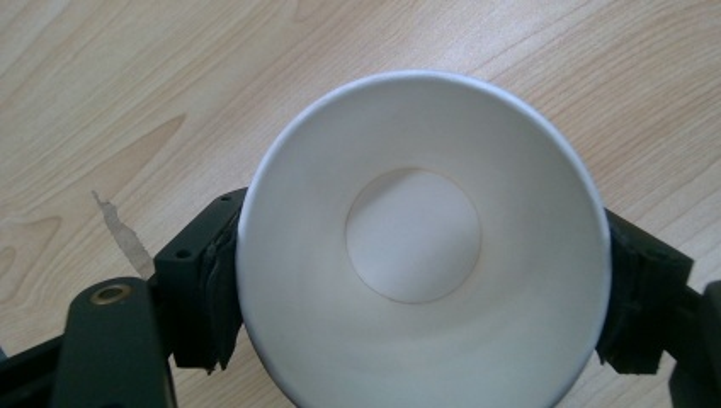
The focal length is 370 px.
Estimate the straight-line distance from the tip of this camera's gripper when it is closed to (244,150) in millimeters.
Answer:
80

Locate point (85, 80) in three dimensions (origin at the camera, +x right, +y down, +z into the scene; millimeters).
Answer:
(-123, -55, 164)

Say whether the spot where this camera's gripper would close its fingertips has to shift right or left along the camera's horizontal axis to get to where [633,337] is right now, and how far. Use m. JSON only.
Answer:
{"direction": "right", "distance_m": 0.043}

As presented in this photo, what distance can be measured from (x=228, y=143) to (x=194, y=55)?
4.3 centimetres

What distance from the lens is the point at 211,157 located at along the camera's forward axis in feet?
0.521

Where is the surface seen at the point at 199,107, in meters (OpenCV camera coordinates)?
(-0.070, -0.042, 0.160)

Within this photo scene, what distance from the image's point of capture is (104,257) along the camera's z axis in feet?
0.525

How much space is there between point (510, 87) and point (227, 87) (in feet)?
0.394

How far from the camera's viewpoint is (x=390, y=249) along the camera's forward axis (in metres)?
0.136

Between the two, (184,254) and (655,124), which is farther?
(655,124)

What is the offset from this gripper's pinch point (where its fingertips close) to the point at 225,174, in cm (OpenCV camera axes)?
(-6.7, -2.0, 4.5)

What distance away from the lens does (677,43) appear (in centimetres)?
14.8

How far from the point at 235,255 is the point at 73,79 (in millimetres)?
149

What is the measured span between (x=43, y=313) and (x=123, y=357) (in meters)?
0.154

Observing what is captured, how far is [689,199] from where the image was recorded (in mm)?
145

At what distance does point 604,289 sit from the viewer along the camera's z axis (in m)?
0.073

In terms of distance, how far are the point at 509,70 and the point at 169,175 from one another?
151 mm

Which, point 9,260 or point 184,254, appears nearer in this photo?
point 184,254

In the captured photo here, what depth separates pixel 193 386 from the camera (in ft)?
0.507

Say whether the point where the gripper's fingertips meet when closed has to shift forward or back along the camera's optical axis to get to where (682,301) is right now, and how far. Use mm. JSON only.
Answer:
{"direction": "back", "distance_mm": 48}

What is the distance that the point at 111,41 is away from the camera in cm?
16.4

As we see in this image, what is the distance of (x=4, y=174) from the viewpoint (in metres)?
0.165

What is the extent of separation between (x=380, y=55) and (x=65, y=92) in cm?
14.2

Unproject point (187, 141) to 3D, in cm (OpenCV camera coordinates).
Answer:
(-7.5, -2.7, 16.0)

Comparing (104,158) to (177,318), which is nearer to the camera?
(177,318)
